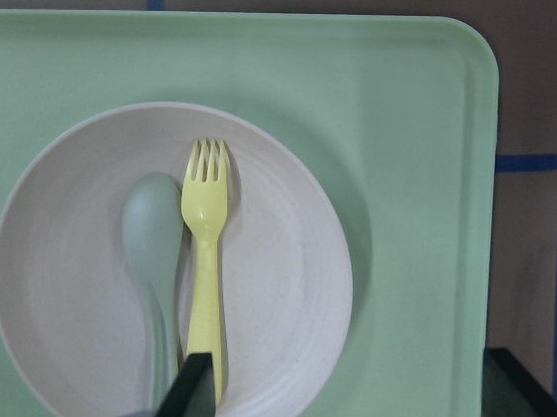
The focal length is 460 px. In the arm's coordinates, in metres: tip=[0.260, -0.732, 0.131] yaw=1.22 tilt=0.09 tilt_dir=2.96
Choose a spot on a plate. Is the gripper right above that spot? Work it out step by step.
Plate: pixel (66, 294)
Spot straight below the gripper: (336, 290)
Offset right in the picture ≈ -0.162 m
Offset up in the picture ≈ 0.003 m
Picture right, in the arm's axes = (cos(yaw), sin(yaw)) = (cos(1.22), sin(1.22)) = (0.344, 0.939)
Picture up, in the arm's axes = (-sin(yaw), cos(yaw)) = (-0.939, 0.344)
Move = offset right * picture right + offset up * picture up = -0.162 * (0.344, 0.939) + 0.003 * (-0.939, 0.344) = (-0.059, -0.151) m
Goal = tip + move = (0.260, -0.732) + (-0.059, -0.151) = (0.201, -0.883) m
Distance to move = sqrt((-0.059)^2 + (-0.151)^2) = 0.162 m
Lined up (within 0.02 m)? 0.162 >= 0.02, so no
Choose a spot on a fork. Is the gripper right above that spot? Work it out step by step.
Fork: pixel (203, 200)
Spot straight below the gripper: (336, 290)
Offset right in the picture ≈ -0.073 m
Offset up in the picture ≈ 0.056 m
Picture right, in the arm's axes = (cos(yaw), sin(yaw)) = (cos(1.22), sin(1.22)) = (0.344, 0.939)
Picture up, in the arm's axes = (-sin(yaw), cos(yaw)) = (-0.939, 0.344)
Move = offset right * picture right + offset up * picture up = -0.073 * (0.344, 0.939) + 0.056 * (-0.939, 0.344) = (-0.078, -0.049) m
Goal = tip + move = (0.260, -0.732) + (-0.078, -0.049) = (0.182, -0.781) m
Distance to move = sqrt((-0.078)^2 + (-0.049)^2) = 0.092 m
Lined up (within 0.02 m)? 0.092 >= 0.02, so no
